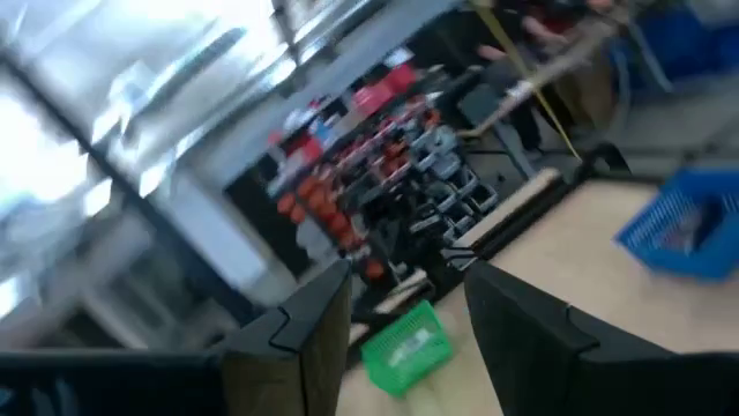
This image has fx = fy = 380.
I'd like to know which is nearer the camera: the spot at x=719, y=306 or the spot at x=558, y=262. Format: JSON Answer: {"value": "spot at x=719, y=306"}
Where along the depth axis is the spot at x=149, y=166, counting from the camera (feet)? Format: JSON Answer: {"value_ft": 12.7}
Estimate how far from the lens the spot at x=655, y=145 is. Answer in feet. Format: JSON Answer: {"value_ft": 7.7}
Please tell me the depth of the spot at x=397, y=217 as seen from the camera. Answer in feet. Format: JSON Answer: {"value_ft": 2.1}
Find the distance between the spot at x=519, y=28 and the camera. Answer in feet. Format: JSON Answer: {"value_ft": 8.7}
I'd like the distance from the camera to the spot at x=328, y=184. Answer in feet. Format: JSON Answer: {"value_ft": 8.8}
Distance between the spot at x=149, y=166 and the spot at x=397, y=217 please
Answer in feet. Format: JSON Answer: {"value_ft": 13.2}
